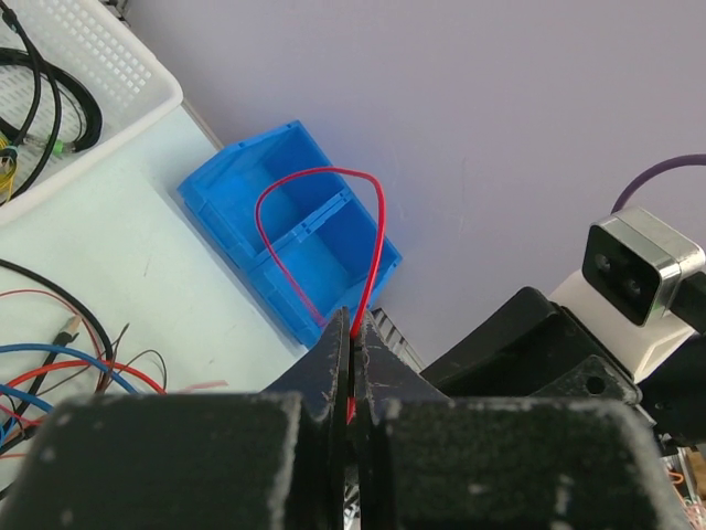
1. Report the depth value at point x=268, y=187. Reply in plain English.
Relative to the camera, point x=268, y=187 sits at a depth of 76.7 centimetres.
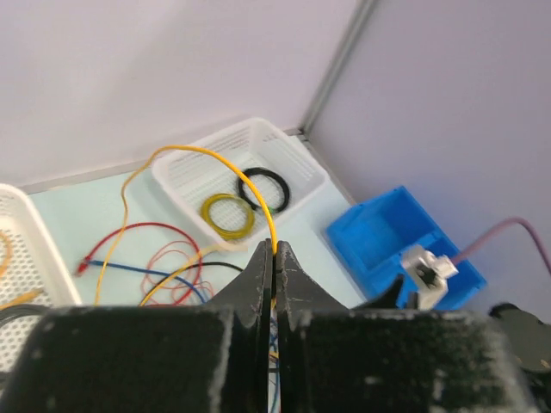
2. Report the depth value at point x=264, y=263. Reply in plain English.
Relative to the camera, point x=264, y=263 sits at a depth of 11.2 centimetres.
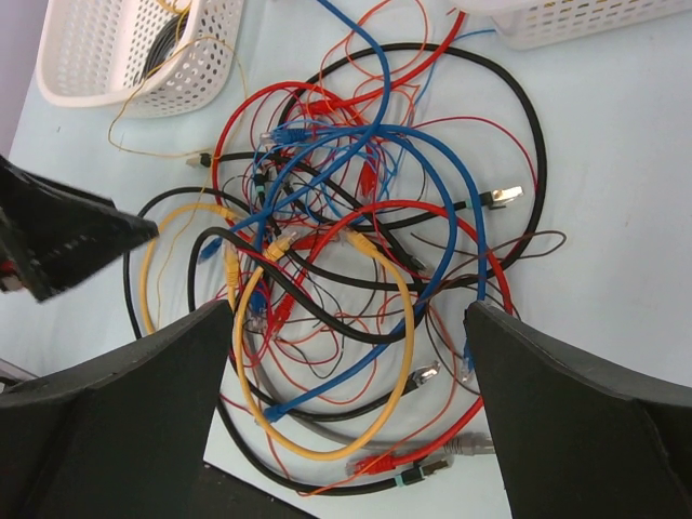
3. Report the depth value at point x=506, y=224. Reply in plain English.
Relative to the camera, point x=506, y=224 sits at a depth of 33.1 centimetres.
